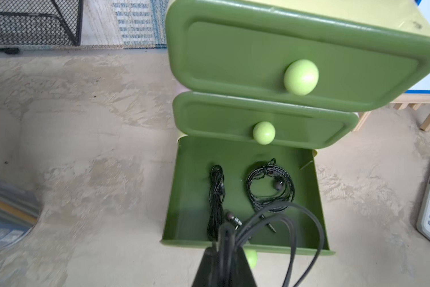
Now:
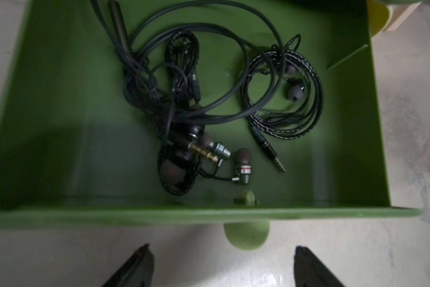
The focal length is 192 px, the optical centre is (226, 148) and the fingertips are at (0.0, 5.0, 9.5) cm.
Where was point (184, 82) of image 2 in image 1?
[217, 188]
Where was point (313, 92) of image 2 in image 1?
[288, 185]
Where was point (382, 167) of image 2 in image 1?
[324, 229]
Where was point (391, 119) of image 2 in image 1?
[362, 193]
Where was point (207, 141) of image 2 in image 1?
[230, 216]
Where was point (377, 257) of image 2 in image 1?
out of view
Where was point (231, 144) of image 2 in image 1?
[242, 217]
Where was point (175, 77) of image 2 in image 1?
[215, 187]
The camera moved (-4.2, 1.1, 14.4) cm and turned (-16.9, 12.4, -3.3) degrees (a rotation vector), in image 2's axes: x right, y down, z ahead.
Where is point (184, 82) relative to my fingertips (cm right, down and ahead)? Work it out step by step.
In image 1: (217, 188)
Lens distortion: small, but non-square pixels can throw off triangulation
Depth ~ 12.1 cm
Right of the camera ~ -2.6 cm
Down from the camera ~ -3.9 cm
From the fingertips = (right, down, depth) - fingertips = (-2.6, -3.9, 12.1) - (0.0, 5.0, 9.5) = (-2.6, -8.9, 2.6) cm
Between the fingers? no
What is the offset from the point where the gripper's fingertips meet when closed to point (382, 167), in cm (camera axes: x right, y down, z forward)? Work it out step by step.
In image 1: (324, 229)
Lens distortion: small
With the camera's turn undone = (324, 229) rotated by (16.9, -12.4, 3.3) degrees = (268, 168)
Disparity in x = 268 - 382 = -114 px
Pixels from centre = 268 - 226 = 42 px
Depth = (focal length * move right - pixels from centre * move ahead) / disparity = (192 * (-4.2) - 42 * 14.4) / (-114) = (-806.4 - 604.8) / (-114) = -1411.2 / (-114) = 12.4 cm
Right of the camera = (x - centre x) * depth / focal length = (382 - 226) * 12.4 / 192 = 10.1 cm
Down from the camera = (y - centre y) * depth / focal length = (167 - 148) * 12.4 / 192 = 1.2 cm
From the fingertips = (right, down, depth) - fingertips = (10.1, 1.2, 12.4) - (0.0, 5.0, 9.5) = (10.1, -3.8, 2.9) cm
Between the fingers? no
